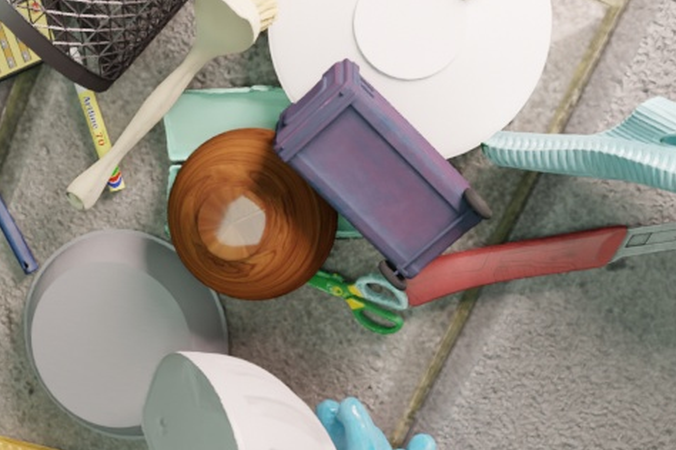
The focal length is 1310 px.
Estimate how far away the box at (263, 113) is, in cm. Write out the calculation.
Opposite edges: (169, 170), (360, 236)
Physical span ≈ 17.3 cm
Span in pixels = √((360 − 169)² + (236 − 170)²) = 202 px
Depth = focal length × physical span ÷ span in pixels = 1310 × 17.3 ÷ 202 = 112.2 cm
